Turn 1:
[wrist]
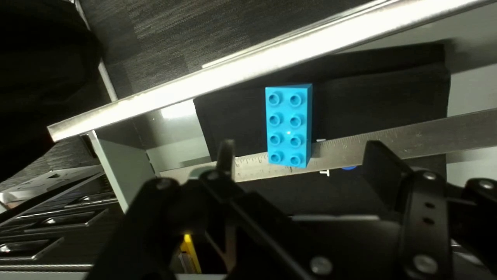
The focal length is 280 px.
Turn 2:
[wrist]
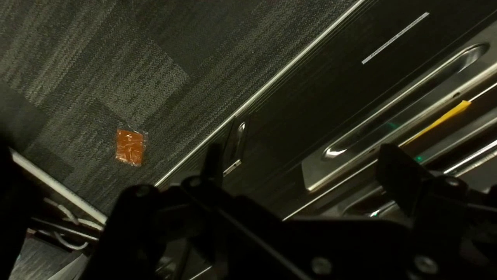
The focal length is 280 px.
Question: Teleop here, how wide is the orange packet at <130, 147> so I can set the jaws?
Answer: 11.4 cm

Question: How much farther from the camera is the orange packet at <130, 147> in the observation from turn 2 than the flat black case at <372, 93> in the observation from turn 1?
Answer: 92.3 cm

